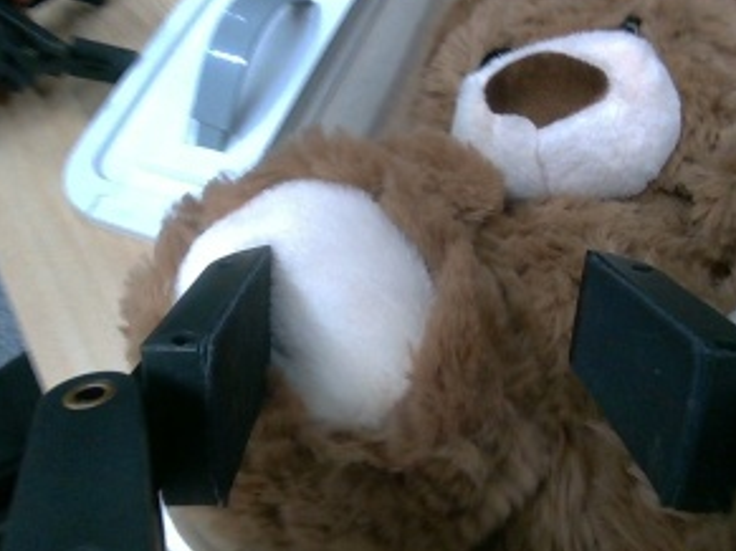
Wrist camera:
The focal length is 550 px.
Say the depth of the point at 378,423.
Around 12.2 centimetres.

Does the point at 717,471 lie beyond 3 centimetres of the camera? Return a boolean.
True

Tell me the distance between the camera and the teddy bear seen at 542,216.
Maybe 14.9 centimetres.

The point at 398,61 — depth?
I'd say 32.8 centimetres.

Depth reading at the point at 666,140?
Its depth is about 14.5 centimetres.

